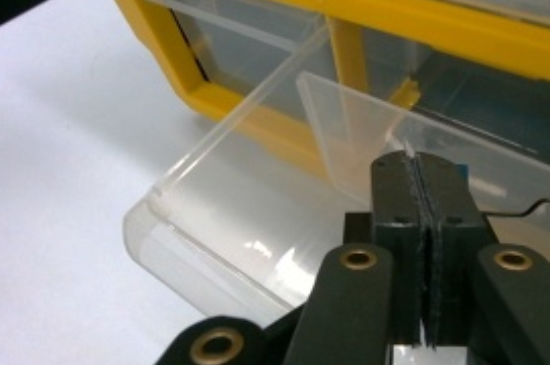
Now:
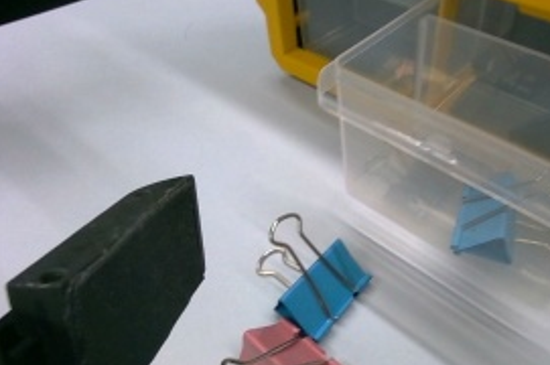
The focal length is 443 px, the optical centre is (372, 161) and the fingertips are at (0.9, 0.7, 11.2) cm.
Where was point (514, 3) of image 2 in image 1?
[423, 37]
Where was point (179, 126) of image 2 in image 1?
[75, 204]
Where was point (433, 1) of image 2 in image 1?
[318, 39]
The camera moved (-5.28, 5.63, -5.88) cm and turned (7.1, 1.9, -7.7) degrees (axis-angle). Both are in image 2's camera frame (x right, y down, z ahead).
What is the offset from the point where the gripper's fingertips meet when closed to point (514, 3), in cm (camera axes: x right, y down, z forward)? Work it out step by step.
In image 1: (423, 37)
Lens distortion: small
With the camera's turn undone = (423, 37) rotated by (-7.1, -1.9, 7.7) degrees = (419, 101)
Disparity in y = 101 - 3 = 98 px
Pixels from centre = 101 - 161 = -60 px
Depth = (focal length * move down - pixels from centre * move ahead) / disparity = (443 * 5.63 - (-60) * (-5.88)) / 98 = (2494.09 - 352.8) / 98 = 2141.29 / 98 = 21.8 cm
Right of the camera = (x - centre x) * depth / focal length = (514 - 372) * 21.8 / 443 = 7.0 cm
Down from the camera = (y - centre y) * depth / focal length = (3 - 161) * 21.8 / 443 = -7.8 cm
From the fingertips = (right, down, depth) - fingertips = (7.0, -7.8, 21.8) - (0.9, 0.7, 11.2) = (6.1, -8.5, 10.6) cm
Would the fingertips close on that exact spot? no
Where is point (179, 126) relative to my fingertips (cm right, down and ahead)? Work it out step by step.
In image 1: (75, 204)
Lens distortion: small
With the camera's turn undone = (75, 204) rotated by (-7.1, -1.9, 7.7) degrees = (42, 219)
Disparity in x = 42 - 179 = -137 px
Pixels from centre = 42 - 372 = -330 px
Depth = (focal length * move right - pixels from centre * move ahead) / disparity = (443 * (-5.28) - (-330) * (-5.88)) / (-137) = (-2339.04 - 1940.4) / (-137) = -4279.44 / (-137) = 31.2 cm
Right of the camera = (x - centre x) * depth / focal length = (179 - 372) * 31.2 / 443 = -13.6 cm
Down from the camera = (y - centre y) * depth / focal length = (126 - 161) * 31.2 / 443 = -2.5 cm
From the fingertips = (right, down, depth) - fingertips = (-13.6, -2.5, 31.2) - (0.9, 0.7, 11.2) = (-14.5, -3.2, 20.0) cm
Would the fingertips close on that exact spot? no
